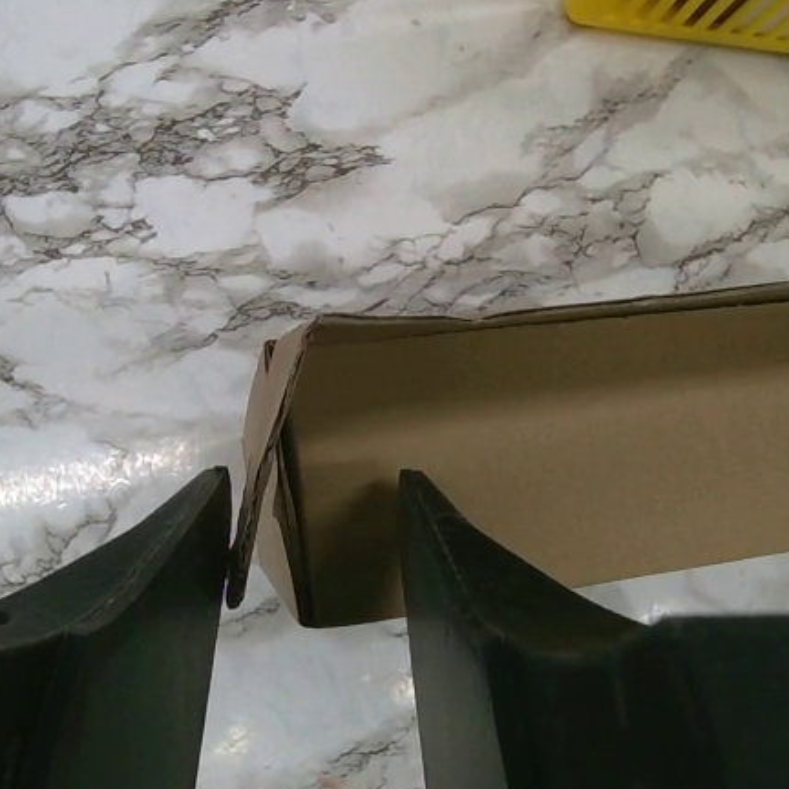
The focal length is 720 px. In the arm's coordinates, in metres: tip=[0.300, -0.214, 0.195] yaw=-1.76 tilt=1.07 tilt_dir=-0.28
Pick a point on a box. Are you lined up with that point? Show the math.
Box: at (576, 446)
Going straight down, the gripper lands at: (310, 490)
Gap right in the picture ~ 0.060 m
Gap up in the picture ~ 0.010 m
Picture right, in the arm's axes = (cos(yaw), sin(yaw)) = (cos(-1.76), sin(-1.76)) = (-0.188, -0.982)
Picture up, in the arm's axes = (-sin(yaw), cos(yaw)) = (0.982, -0.188)
Move = gap right * picture right + gap up * picture up = 0.060 * (-0.188, -0.982) + 0.010 * (0.982, -0.188) = (-0.001, -0.061) m
New position = tip + move = (0.300, -0.214) + (-0.001, -0.061) = (0.299, -0.275) m
Length of the move = sqrt((-0.001)**2 + (-0.061)**2) = 0.061 m
Lined up (within 0.02 m)? 0.061 >= 0.02, so no
